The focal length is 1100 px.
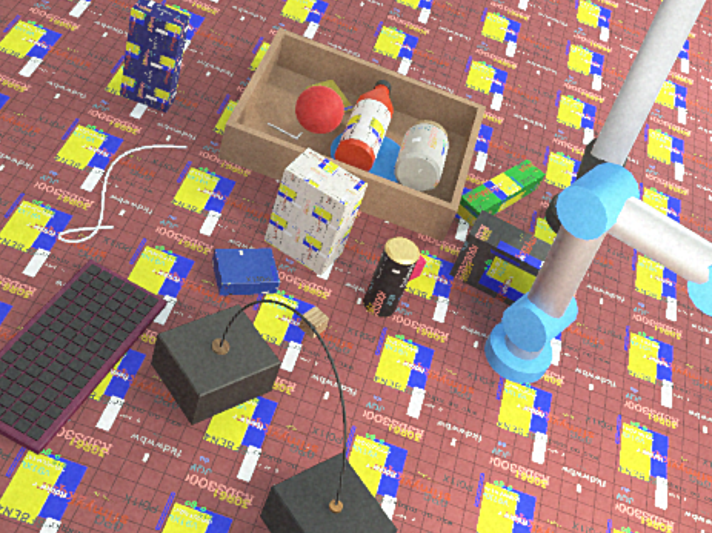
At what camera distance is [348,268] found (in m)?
1.744

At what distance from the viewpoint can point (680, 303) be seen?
74.47 inches

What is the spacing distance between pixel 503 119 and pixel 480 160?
0.484ft

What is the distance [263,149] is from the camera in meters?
1.797

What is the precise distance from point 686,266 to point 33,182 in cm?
97.3

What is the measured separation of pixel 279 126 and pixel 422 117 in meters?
0.281

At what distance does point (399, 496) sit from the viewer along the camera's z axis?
1.487 meters

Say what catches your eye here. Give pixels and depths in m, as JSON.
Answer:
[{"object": "can", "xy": [391, 277], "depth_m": 1.620}, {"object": "keyboard", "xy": [59, 357], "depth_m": 1.478}]

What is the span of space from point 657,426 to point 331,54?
866 millimetres

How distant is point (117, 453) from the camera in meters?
1.424

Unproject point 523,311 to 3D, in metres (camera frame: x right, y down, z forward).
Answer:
(0.244, 0.065, 1.590)

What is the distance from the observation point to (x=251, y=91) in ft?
6.073

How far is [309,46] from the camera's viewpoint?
6.514 ft

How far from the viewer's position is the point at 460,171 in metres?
1.855

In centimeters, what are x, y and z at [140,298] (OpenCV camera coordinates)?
(-30.5, 4.6, 157.7)
